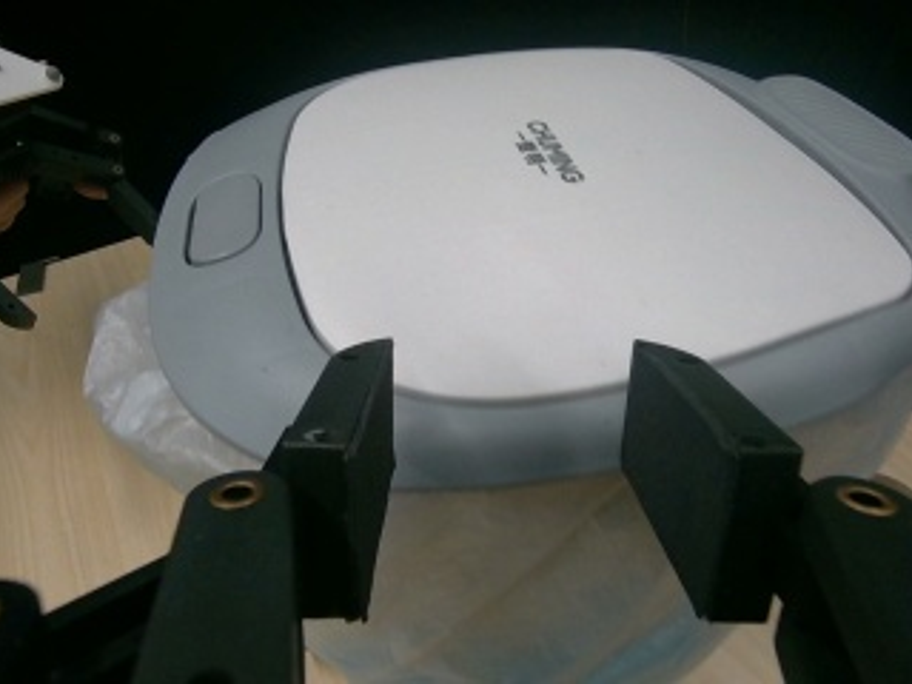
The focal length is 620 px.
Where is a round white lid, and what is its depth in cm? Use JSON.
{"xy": [548, 206], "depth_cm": 16.4}
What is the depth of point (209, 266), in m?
0.158
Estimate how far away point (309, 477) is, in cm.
7.1
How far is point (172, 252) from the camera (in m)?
0.166
